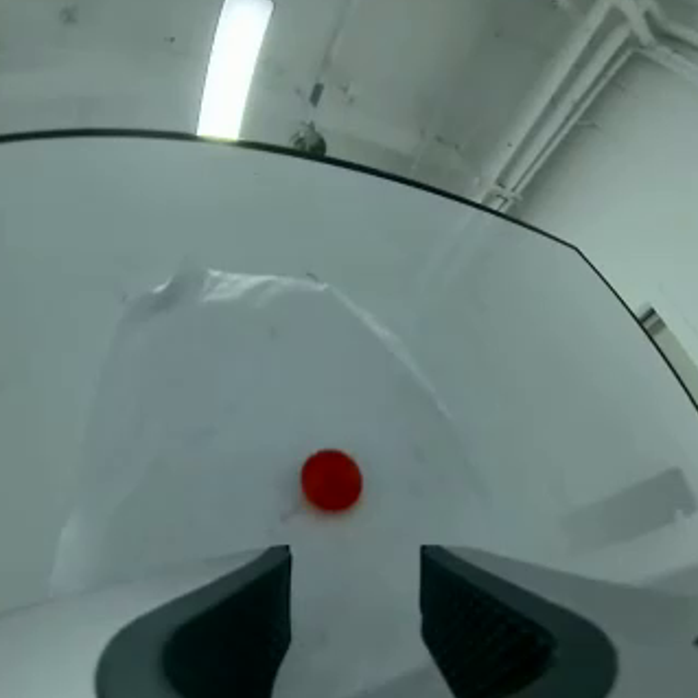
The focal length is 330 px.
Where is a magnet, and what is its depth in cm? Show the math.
Location: (331, 482)
Endpoints: (331, 449), (331, 513)
Size in the image = 513 − 449 = 64 px
Real size ≈ 2.9 cm
Depth = focal length × real size / size in the image = 330 × 2.9 / 64 = 15.0 cm
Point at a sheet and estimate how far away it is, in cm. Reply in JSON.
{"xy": [230, 421], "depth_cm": 15.1}
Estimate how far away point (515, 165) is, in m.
1.682
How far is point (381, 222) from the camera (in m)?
0.337
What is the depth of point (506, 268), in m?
0.406
